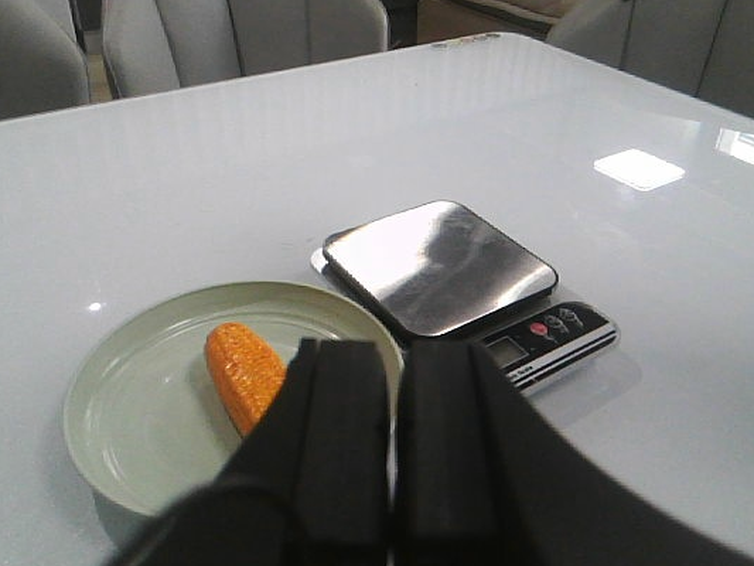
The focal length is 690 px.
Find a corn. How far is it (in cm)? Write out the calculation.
Pixel: (245, 367)
Edges: (216, 387), (278, 356)
Size in the image = sqrt((278 - 216)^2 + (387 - 356)^2) = 69 px
Actual size ≈ 3.9 cm
Distance from the camera = focal length * actual size / size in the image = 690 * 3.9 / 69 = 39.0 cm
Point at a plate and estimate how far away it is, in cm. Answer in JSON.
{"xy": [150, 433], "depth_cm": 40.3}
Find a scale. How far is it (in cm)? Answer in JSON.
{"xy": [430, 268], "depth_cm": 50.5}
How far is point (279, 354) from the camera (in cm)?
46.7
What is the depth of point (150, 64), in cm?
108.7
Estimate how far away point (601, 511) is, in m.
0.068
